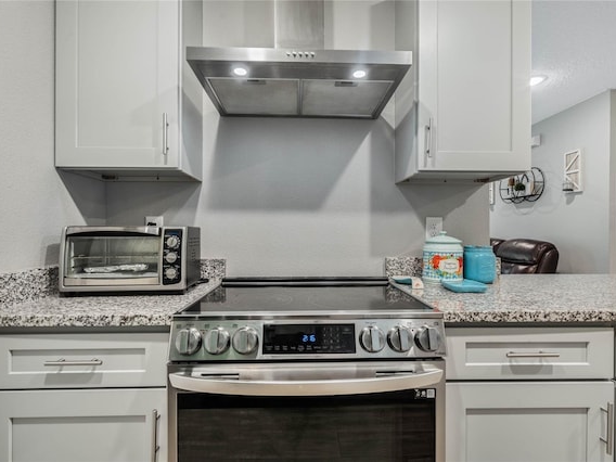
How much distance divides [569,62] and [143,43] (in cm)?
340

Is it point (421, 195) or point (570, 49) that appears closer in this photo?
point (421, 195)

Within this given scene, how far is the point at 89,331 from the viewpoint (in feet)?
3.48

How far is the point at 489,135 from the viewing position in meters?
1.45

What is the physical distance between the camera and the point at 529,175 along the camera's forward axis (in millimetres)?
4670

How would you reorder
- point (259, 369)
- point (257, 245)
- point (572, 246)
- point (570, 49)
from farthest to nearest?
point (572, 246) > point (570, 49) > point (257, 245) > point (259, 369)

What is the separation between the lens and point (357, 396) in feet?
3.31

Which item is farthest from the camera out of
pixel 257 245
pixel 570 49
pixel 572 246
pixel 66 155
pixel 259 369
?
pixel 572 246

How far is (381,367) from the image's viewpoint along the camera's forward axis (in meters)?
1.00

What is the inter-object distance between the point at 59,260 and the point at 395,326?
126 centimetres

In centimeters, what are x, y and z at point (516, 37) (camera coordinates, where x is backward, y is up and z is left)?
(-143, 80, -87)

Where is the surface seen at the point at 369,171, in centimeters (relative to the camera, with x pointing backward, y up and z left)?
(-180, 31, -32)

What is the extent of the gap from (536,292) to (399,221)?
26.7 inches

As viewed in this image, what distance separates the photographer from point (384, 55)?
1204mm

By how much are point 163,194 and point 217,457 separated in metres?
1.22

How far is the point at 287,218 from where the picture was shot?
1792 millimetres

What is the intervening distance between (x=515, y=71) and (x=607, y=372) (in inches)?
46.0

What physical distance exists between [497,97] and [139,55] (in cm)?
146

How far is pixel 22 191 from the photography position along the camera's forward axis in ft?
4.13

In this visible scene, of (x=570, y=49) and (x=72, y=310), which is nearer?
(x=72, y=310)

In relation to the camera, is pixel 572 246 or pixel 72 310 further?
pixel 572 246

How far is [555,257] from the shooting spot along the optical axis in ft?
11.6

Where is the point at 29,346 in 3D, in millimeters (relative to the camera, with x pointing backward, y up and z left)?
(-1046, -338, 814)
